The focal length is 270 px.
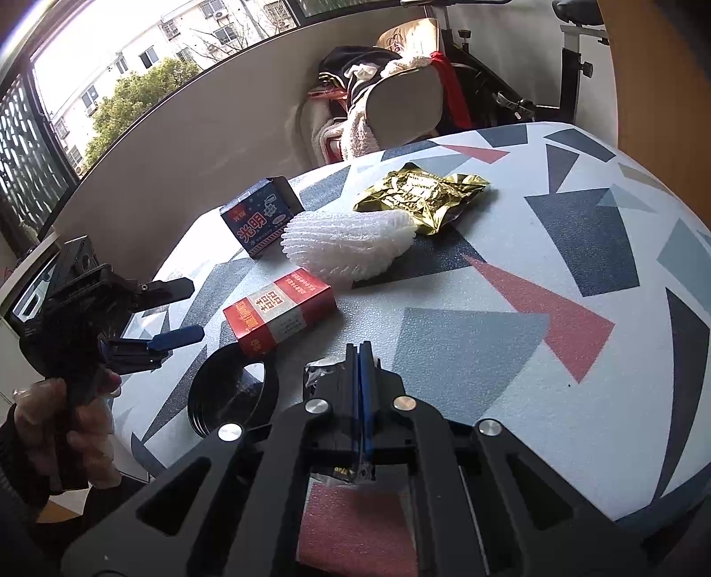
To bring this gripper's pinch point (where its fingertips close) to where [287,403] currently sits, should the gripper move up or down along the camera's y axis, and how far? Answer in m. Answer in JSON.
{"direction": "down", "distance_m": 0.052}

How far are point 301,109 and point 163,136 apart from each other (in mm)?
650

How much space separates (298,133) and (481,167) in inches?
42.40

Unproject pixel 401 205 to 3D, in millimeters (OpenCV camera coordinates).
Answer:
(48, -84, 279)

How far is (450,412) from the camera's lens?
14.1 centimetres

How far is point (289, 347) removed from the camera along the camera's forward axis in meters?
0.227

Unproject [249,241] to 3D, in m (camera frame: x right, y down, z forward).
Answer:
(-0.149, -0.061, 0.361)

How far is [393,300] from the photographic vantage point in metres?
0.220

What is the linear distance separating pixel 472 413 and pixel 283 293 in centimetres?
17.3

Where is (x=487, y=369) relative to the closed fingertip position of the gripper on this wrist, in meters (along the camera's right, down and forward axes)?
(0.080, 0.016, 0.020)

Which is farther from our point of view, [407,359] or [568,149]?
[568,149]

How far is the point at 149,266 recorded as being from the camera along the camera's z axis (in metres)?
1.108

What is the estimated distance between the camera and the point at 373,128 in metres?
0.713

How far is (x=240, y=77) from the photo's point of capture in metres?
0.860

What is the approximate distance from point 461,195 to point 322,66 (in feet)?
3.487

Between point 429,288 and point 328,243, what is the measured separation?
9.4 centimetres

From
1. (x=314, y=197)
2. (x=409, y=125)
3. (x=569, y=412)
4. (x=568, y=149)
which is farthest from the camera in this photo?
(x=409, y=125)

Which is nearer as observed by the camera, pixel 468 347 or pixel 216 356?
pixel 468 347

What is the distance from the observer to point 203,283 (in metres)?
0.390

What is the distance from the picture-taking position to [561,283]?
162 mm

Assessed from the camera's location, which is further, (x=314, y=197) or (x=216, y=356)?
(x=314, y=197)

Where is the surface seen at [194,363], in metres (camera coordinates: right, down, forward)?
(-0.183, 0.090, 0.263)

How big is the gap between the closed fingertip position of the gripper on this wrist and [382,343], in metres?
0.069

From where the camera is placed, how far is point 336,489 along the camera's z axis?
0.432ft

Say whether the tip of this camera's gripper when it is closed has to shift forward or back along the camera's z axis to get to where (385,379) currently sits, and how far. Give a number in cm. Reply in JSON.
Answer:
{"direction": "back", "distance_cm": 3.1}

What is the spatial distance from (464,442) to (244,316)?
7.51 inches

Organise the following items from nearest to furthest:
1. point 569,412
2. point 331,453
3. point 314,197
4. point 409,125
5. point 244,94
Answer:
point 331,453, point 569,412, point 314,197, point 409,125, point 244,94
